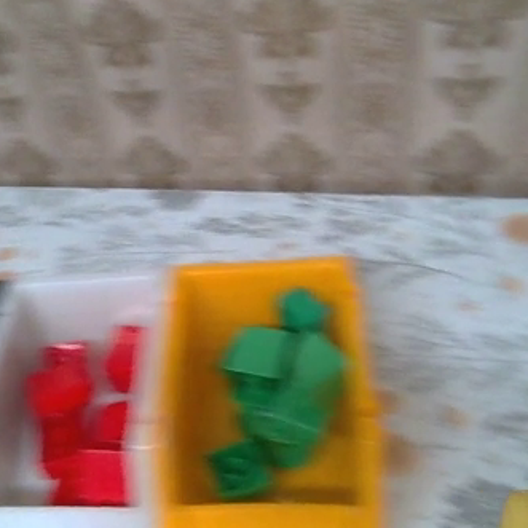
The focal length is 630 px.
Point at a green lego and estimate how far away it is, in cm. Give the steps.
Pixel: (238, 468)
Edges: (215, 479), (265, 462)
Apparent size = √((265 - 215)² + (479 - 462)²) = 53 px
Actual size ≈ 3.2 cm
Distance from the camera = focal length · actual size / apparent size = 630 · 3.2 / 53 = 38.0 cm
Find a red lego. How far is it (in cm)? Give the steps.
Pixel: (122, 353)
Edges: (115, 389), (128, 326)
Apparent size = √((128 - 115)² + (389 - 326)²) = 64 px
Actual size ≈ 4.6 cm
Distance from the camera = focal length · actual size / apparent size = 630 · 4.6 / 64 = 45.3 cm
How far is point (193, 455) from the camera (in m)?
0.404
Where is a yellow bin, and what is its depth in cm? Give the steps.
Pixel: (324, 508)
Edges: (160, 412), (379, 406)
Apparent size = √((379 - 160)² + (412 - 406)²) = 219 px
Actual size ≈ 11.8 cm
Distance from the camera = focal length · actual size / apparent size = 630 · 11.8 / 219 = 33.9 cm
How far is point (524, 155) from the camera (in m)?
0.522
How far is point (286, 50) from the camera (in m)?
0.510
